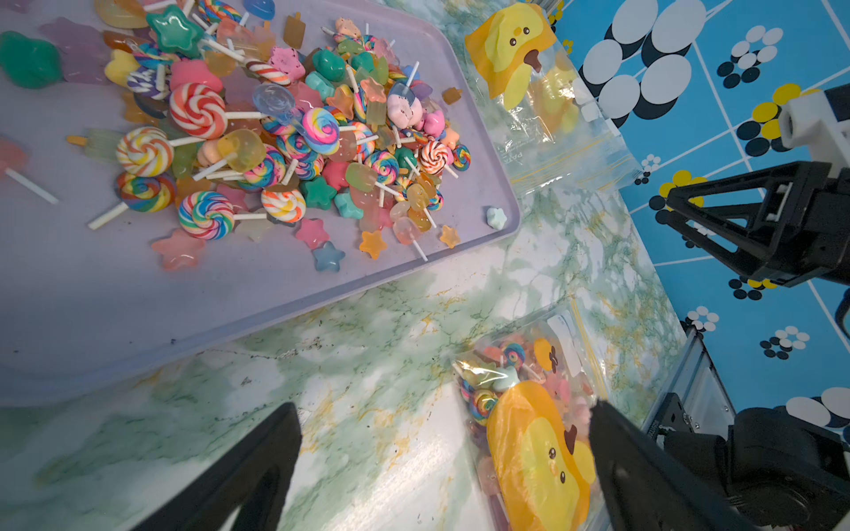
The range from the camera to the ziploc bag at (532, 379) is 260 mm.
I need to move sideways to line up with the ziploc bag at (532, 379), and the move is 82 mm right.
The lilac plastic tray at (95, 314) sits 175 mm from the gripper's fingertips.
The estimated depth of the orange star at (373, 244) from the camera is 236 mm.
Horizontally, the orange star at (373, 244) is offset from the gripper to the left.
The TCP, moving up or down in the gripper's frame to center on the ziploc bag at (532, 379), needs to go 124 mm down.
